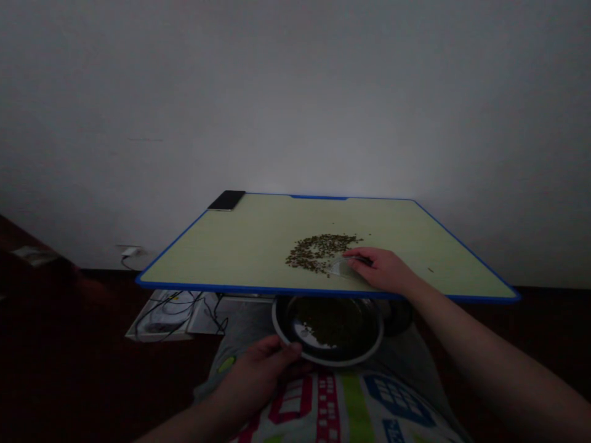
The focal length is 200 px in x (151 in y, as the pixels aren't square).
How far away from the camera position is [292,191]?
662 millimetres

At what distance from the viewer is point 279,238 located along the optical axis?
43.9cm

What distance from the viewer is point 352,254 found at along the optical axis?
341 millimetres

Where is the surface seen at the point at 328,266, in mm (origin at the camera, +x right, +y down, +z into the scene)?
(62, 111, 364)

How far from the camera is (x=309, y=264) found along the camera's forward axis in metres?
0.37

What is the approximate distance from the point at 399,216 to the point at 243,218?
430mm

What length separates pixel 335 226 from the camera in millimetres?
491

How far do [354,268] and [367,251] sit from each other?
0.143ft

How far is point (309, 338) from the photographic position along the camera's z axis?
1.027 feet

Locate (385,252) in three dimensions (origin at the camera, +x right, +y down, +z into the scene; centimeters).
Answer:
(14.7, 6.8, 31.6)

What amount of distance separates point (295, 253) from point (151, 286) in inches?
10.08

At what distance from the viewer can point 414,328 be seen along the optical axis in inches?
14.64

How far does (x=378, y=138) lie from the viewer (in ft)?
2.00

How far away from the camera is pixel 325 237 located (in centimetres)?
44.0

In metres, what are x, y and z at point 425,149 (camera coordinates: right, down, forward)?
(0.400, -0.294, 0.597)
